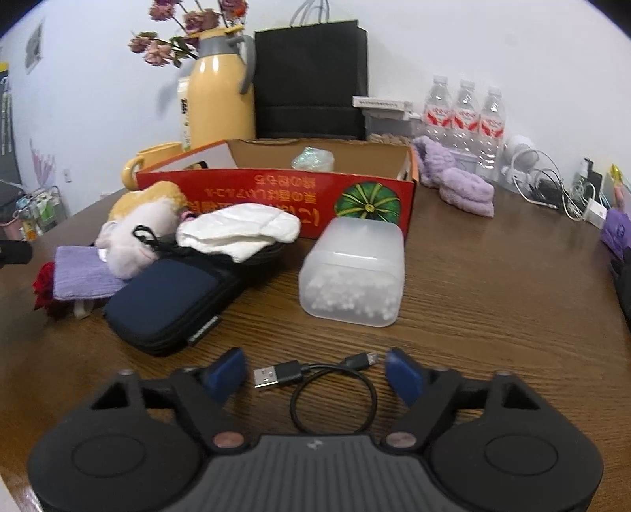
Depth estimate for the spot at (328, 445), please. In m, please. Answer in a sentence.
The camera is 0.051 meters from the spot at (328, 445).
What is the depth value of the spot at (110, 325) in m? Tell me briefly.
Looks like 0.156 meters.
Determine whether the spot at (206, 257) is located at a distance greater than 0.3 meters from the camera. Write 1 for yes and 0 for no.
0
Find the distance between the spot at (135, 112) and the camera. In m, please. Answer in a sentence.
It's roughly 0.856 meters from the lens.
